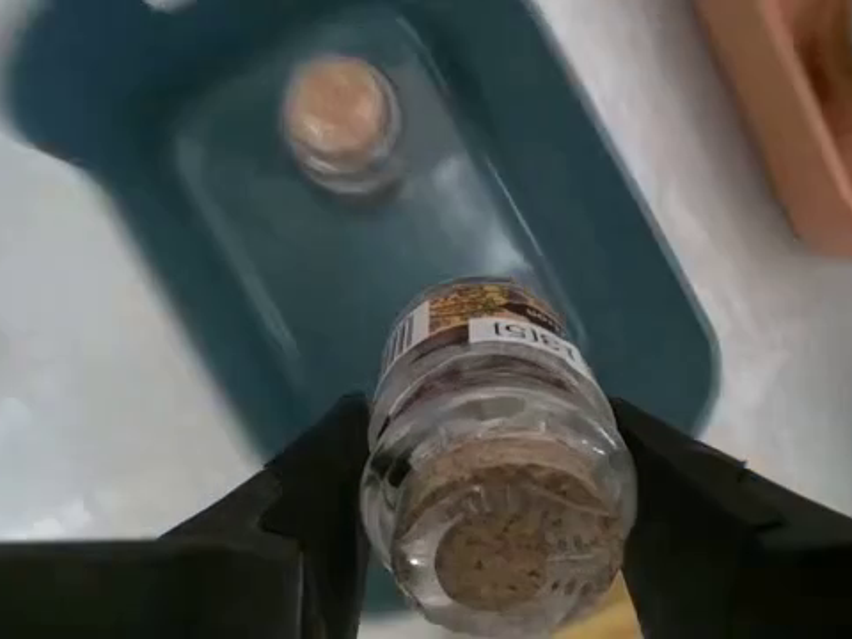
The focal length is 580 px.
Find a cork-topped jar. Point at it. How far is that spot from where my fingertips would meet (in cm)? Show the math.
Where the fingertips would meet: at (485, 420), depth ≈ 10.9 cm
Cork-topped jar: at (501, 481), depth ≈ 7.3 cm
Ahead = object depth − fingertip depth = 7.3 − 10.9 = -3.6 cm
Right of the fingertips ≈ -0.1 cm
Down from the fingertips ≈ 0.2 cm
Straight-line distance = √(ahead² + right² + down²) = √((-3.6)² + (-0.1)² + 0.2²) = 3.6 cm
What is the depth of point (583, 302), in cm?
23.1
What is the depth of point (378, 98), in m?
0.17
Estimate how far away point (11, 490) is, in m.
0.24
